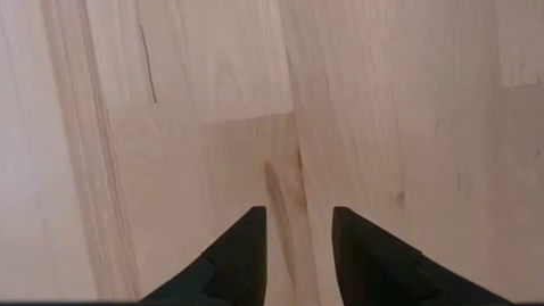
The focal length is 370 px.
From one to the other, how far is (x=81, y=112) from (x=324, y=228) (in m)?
0.138

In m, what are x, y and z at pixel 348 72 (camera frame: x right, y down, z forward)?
(0.036, -0.038, 0.175)

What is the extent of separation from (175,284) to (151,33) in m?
0.151

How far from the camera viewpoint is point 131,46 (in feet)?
0.598

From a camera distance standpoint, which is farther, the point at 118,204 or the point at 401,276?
the point at 118,204

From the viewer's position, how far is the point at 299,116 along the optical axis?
0.589 feet

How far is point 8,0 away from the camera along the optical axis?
0.607 feet

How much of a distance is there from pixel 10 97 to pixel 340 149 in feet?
0.564

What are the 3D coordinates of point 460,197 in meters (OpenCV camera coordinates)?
(0.091, 0.022, 0.178)

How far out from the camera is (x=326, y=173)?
0.597ft

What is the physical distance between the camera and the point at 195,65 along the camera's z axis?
0.181 metres

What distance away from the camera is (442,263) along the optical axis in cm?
18.3

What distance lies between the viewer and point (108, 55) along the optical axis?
0.184 metres

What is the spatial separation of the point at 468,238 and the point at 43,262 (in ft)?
0.735

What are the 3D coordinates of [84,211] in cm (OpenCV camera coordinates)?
(-10.0, 3.1, 19.4)

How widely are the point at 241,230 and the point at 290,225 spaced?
0.346ft

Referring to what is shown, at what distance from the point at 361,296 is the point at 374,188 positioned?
0.106m

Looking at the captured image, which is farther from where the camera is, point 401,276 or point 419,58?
point 419,58

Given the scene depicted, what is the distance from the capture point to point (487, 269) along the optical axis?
0.594 ft

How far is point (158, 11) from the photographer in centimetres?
17.9
